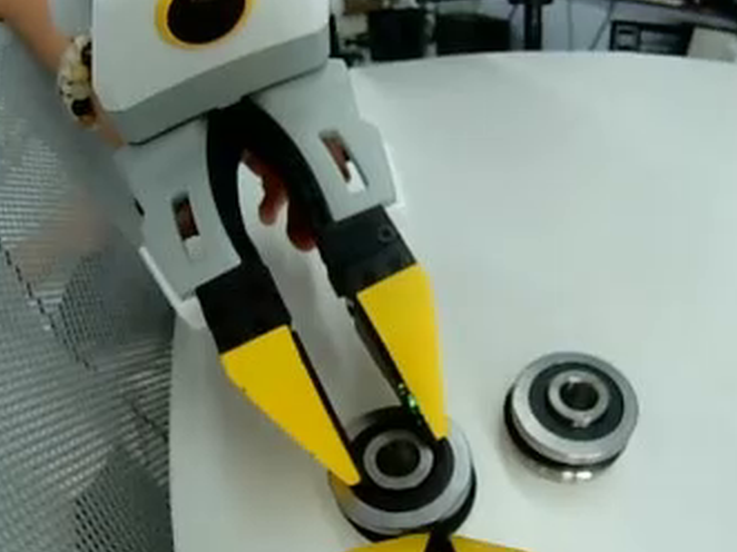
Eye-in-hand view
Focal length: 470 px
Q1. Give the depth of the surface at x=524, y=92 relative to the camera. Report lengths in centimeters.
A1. 43.6 centimetres

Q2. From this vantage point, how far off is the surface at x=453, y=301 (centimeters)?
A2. 20.4 centimetres

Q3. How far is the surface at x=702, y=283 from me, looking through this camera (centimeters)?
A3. 19.2 centimetres

